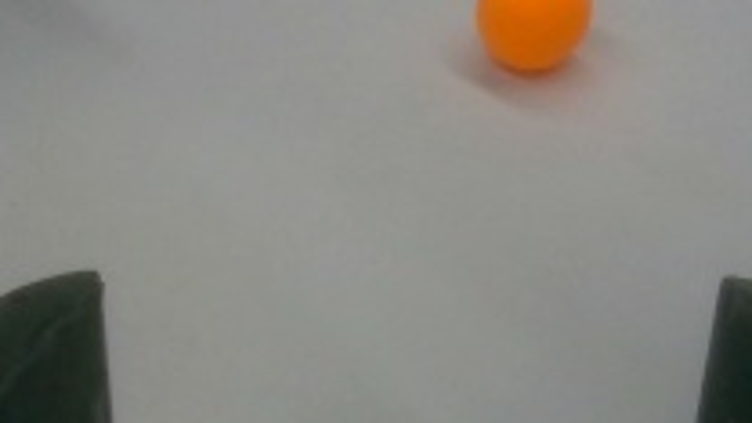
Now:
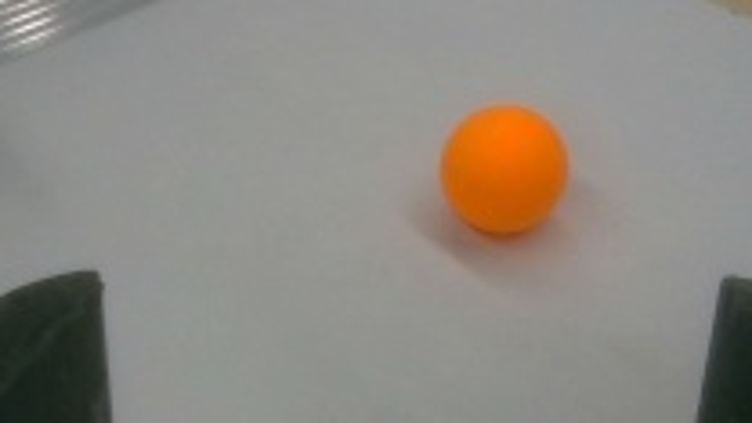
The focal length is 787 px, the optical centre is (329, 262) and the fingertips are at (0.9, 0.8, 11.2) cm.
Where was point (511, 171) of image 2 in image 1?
[540, 12]
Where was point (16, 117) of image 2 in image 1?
out of view
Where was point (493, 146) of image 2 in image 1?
out of view
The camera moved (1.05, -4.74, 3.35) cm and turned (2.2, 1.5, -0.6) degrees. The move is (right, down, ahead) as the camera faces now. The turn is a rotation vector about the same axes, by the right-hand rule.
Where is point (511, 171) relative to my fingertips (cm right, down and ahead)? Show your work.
In image 1: (540, 12)
Lens distortion: small
With the camera's turn undone = (540, 12) rotated by (-2.2, -1.5, 0.6) degrees = (518, 48)
Shift in y = 48 - 171 = -123 px
Pixels from centre = 48 - 262 = -214 px
Depth = (focal length * move down - pixels from centre * move ahead) / shift = (787 * (-4.74) - (-214) * 3.35) / (-123) = (-3730.38 - (-716.9)) / (-123) = -3013.48 / (-123) = 24.5 cm
Right of the camera = (x - centre x) * depth / focal length = (511 - 329) * 24.5 / 787 = 5.7 cm
Down from the camera = (y - centre y) * depth / focal length = (171 - 262) * 24.5 / 787 = -2.8 cm
Offset = (right, down, depth) - fingertips = (5.7, -2.8, 24.5) - (0.9, 0.8, 11.2) = (4.8, -3.6, 13.3) cm
Is that point where the fingertips would close? no
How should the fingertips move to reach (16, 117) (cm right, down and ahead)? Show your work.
In image 1: out of view, so can't triangulate
Depth ~ 31.2 cm
Right of the camera = (x - centre x) * depth / focal length = (16 - 329) * 31.2 / 787 = -12.4 cm
Down from the camera = (y - centre y) * depth / focal length = (117 - 262) * 31.2 / 787 = -5.7 cm
Offset = (right, down, depth) - fingertips = (-12.4, -5.7, 31.2) - (0.9, 0.8, 11.2) = (-13.3, -6.5, 20.0) cm
Is that point where the fingertips would close? no
